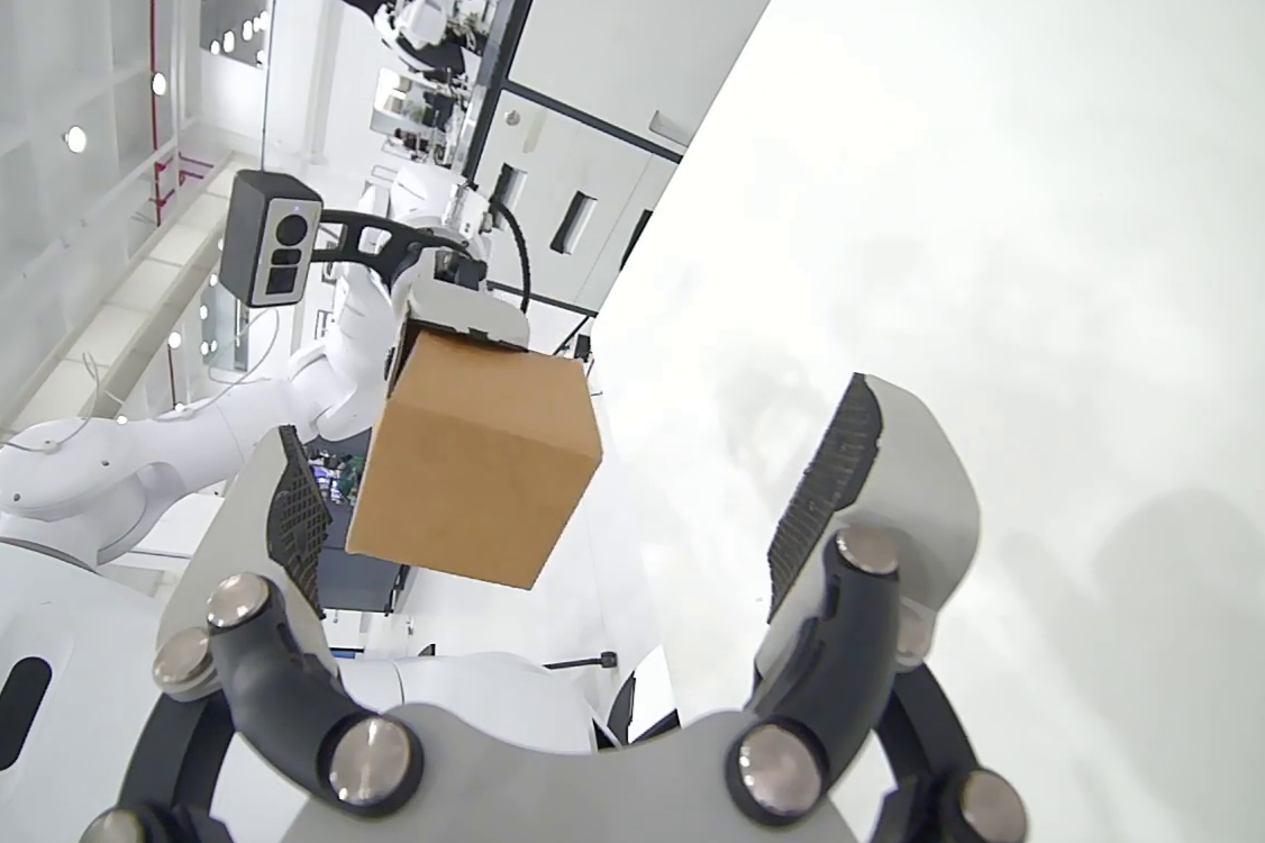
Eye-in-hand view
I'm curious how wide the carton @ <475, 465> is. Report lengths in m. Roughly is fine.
About 0.08 m.

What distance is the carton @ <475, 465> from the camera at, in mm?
Around 200 mm.

